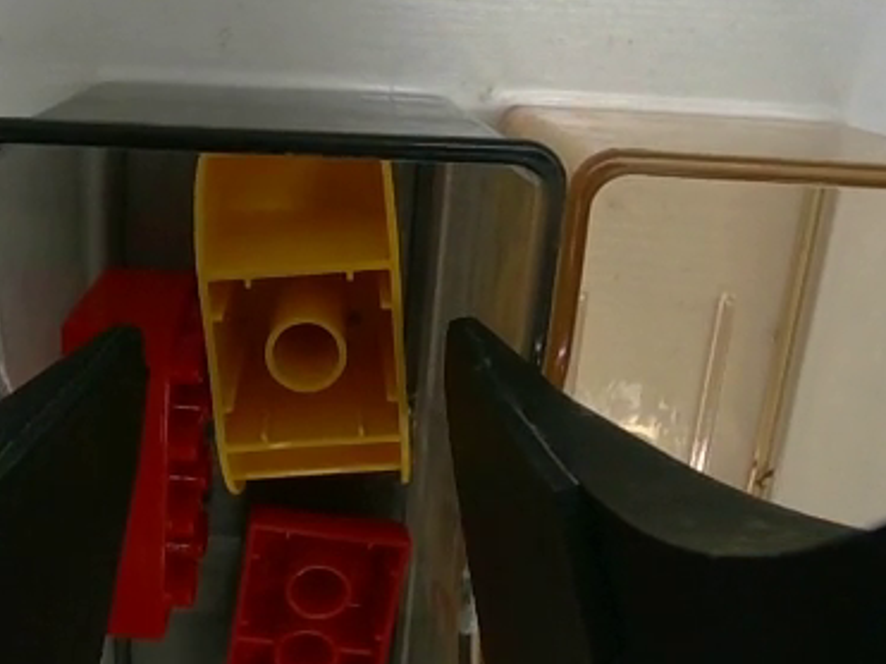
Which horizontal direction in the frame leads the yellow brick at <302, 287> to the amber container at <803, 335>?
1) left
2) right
2
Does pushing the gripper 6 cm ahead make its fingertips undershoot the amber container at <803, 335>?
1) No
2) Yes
1
